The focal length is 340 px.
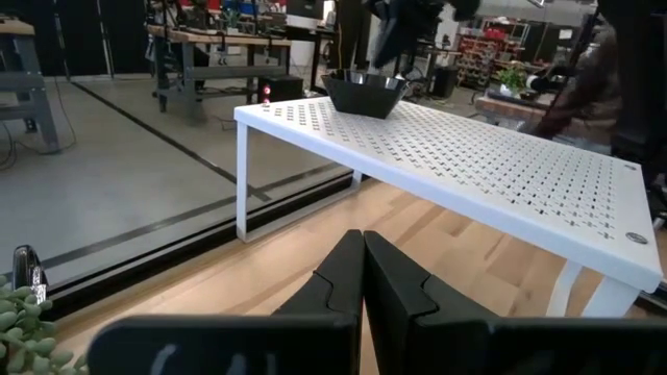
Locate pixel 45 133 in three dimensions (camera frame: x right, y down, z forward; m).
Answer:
(-2.137, -0.418, 2.456)

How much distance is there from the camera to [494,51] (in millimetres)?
4568

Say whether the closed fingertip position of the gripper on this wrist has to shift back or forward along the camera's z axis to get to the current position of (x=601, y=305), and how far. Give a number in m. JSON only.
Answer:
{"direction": "forward", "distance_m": 0.063}

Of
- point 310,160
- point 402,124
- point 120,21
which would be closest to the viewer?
point 402,124

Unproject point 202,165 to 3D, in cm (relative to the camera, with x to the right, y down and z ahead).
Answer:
(-98.8, -19.0, 249.8)

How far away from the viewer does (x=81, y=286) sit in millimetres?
277

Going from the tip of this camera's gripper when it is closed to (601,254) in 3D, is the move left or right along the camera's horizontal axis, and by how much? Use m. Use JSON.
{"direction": "right", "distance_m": 0.121}

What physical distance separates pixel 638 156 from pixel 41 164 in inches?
116.99

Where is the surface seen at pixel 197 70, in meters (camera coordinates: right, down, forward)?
(-1.356, -1.179, 3.289)

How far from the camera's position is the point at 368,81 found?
1.275ft

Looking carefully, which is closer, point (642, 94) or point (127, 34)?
point (642, 94)

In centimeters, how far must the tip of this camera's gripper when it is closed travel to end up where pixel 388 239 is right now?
32.6

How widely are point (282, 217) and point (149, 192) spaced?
1926 millimetres

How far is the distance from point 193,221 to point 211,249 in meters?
1.602

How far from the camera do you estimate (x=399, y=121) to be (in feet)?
1.149

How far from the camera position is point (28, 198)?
185.9 cm

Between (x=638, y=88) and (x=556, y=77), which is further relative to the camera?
(x=556, y=77)

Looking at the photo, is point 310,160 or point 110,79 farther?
point 110,79

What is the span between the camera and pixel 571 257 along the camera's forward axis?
0.173 metres

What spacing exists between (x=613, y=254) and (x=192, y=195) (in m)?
2.175

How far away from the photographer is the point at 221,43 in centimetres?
316.6

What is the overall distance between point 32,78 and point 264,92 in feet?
5.836

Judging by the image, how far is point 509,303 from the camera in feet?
1.139

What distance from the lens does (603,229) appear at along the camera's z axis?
0.601 feet

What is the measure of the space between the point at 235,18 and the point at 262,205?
3.673 m

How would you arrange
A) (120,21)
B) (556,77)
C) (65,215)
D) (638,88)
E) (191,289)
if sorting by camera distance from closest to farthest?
(191,289) → (638,88) → (556,77) → (65,215) → (120,21)

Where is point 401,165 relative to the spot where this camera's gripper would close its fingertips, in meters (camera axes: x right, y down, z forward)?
(0.035, -0.037, 0.125)
